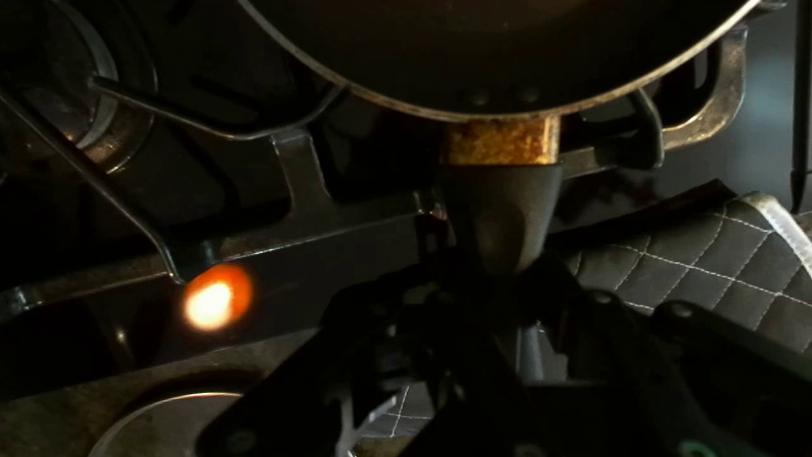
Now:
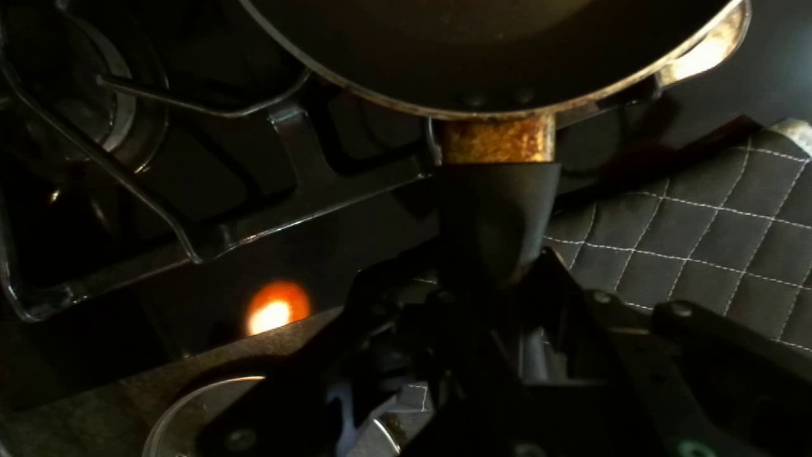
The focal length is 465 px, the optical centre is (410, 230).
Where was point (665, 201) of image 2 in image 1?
[645, 257]
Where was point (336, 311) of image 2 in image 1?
[311, 331]
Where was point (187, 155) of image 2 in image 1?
[169, 159]
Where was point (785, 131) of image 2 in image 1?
[756, 203]
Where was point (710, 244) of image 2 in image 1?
[677, 298]
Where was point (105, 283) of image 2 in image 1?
[65, 290]
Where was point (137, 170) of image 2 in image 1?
[110, 170]
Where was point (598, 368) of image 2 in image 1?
on the gripper
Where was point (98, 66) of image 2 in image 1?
[81, 58]
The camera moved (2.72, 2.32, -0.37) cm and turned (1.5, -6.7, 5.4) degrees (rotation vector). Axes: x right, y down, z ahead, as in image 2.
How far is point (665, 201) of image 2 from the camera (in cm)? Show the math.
Same point in image 1: (645, 257)
Lens distortion: small
With the camera's turn undone = (645, 257) rotated by (-1.5, 6.7, -5.4) degrees = (720, 245)
Shift in x = 720 - 665 = 55 px
Pixels from centre = 720 - 410 = 310 px
Depth = (focal length · move right - pixels from centre · move ahead) / shift = (465 · 2.72 - 310 · (-0.37)) / 55 = (1264.8 - (-114.7)) / 55 = 1379.5 / 55 = 25.1 cm
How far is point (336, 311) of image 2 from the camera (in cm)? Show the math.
Same point in image 1: (311, 331)
Lens distortion: small
With the camera's turn undone = (311, 331) rotated by (-1.5, 6.7, -5.4) degrees = (377, 348)
Shift in x = 377 - 336 = 41 px
Pixels from centre = 377 - 410 = -33 px
Depth = (focal length · move right - pixels from centre · move ahead) / shift = (465 · 2.72 - (-33) · (-0.37)) / 41 = (1264.8 - 12.21) / 41 = 1252.59 / 41 = 30.6 cm
